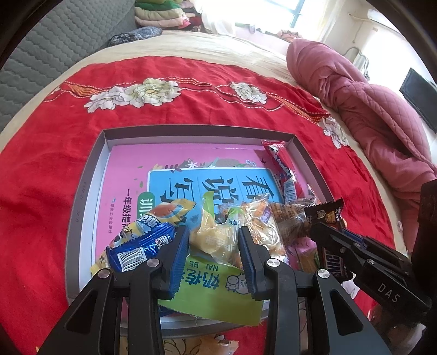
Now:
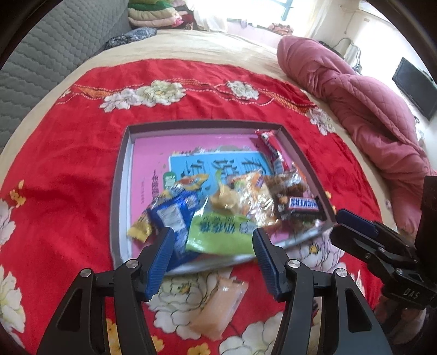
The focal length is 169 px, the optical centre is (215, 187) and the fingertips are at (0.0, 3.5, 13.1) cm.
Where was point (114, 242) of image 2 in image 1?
[70, 281]
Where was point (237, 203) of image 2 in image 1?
[225, 244]
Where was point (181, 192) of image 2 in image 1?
[155, 226]
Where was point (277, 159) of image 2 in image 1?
[289, 180]
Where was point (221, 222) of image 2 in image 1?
[200, 271]
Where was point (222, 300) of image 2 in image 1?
out of view
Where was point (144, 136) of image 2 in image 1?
[124, 142]
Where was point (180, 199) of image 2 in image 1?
[150, 238]
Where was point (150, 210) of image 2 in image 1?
[110, 250]
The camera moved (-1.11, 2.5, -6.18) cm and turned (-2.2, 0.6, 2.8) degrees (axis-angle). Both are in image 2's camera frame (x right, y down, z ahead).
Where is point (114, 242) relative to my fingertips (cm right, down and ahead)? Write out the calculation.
Same point in image 1: (70, 281)
Lens distortion: too large to triangulate
Depth: about 14.7 cm
Right of the camera: about -10.6 cm
Down from the camera: about 5.8 cm
Offset = (right, down, depth) - fingertips = (-10.6, 5.8, 14.7) - (0.0, 3.5, 13.1) = (-10.6, 2.3, 1.6) cm
Between the fingers? no
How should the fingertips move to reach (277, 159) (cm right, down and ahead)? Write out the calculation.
Same point in image 1: (289, 180)
Lens distortion: too large to triangulate
Depth: about 26.3 cm
Right of the camera: about 10.3 cm
Down from the camera: about -4.6 cm
Offset = (right, down, depth) - fingertips = (10.3, -4.6, 26.3) - (0.0, 3.5, 13.1) = (10.3, -8.1, 13.2) cm
Between the fingers? no
